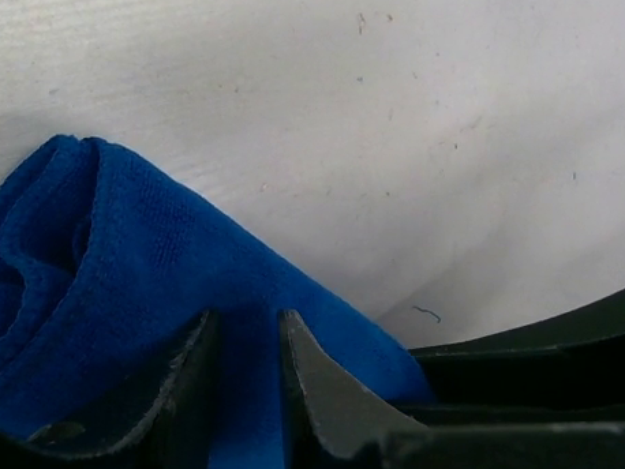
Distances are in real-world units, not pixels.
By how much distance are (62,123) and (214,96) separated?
47mm

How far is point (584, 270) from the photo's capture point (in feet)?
1.142

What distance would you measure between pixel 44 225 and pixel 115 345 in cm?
3.5

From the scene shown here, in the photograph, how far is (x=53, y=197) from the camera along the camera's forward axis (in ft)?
0.419

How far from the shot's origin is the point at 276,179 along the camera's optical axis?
18.6 cm

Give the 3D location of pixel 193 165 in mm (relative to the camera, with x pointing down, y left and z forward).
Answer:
(-22, 38, 165)

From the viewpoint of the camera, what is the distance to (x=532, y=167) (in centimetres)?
28.7

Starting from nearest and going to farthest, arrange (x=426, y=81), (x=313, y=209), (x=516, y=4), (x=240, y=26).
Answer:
(x=240, y=26), (x=313, y=209), (x=426, y=81), (x=516, y=4)

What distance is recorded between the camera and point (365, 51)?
7.89 inches

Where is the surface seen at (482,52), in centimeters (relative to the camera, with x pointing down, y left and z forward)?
(-8.2, -7.7, 24.4)

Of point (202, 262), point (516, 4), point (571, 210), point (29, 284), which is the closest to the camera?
point (29, 284)

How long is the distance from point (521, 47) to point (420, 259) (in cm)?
11.6

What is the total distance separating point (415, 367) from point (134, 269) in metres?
0.114

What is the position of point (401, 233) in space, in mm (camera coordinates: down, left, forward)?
(0, -38, 233)

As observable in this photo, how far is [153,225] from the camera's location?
0.134m

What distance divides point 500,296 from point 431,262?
0.214 ft

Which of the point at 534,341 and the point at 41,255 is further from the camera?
the point at 534,341

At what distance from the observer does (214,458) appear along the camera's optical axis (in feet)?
0.481

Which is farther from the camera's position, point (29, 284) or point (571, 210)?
point (571, 210)

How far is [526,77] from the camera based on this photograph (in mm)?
268

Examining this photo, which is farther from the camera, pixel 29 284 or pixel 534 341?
pixel 534 341

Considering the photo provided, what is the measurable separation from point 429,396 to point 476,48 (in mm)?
151

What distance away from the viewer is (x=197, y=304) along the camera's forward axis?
14.1 cm
